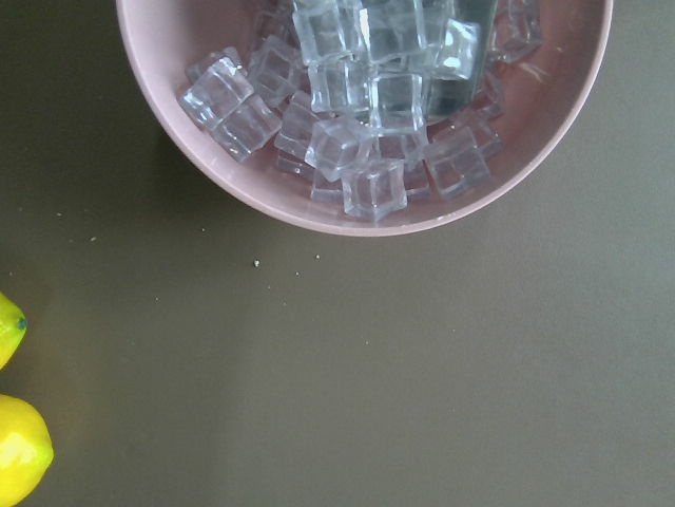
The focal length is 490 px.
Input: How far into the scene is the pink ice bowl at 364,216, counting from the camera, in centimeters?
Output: 21.9 centimeters
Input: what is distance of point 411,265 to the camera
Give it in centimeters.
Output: 30.0 centimeters
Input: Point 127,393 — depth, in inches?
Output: 11.9 inches
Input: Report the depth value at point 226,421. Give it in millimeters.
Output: 305 millimeters
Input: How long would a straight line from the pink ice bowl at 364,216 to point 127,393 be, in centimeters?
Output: 19.4 centimeters
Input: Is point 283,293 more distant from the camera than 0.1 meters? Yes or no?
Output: Yes
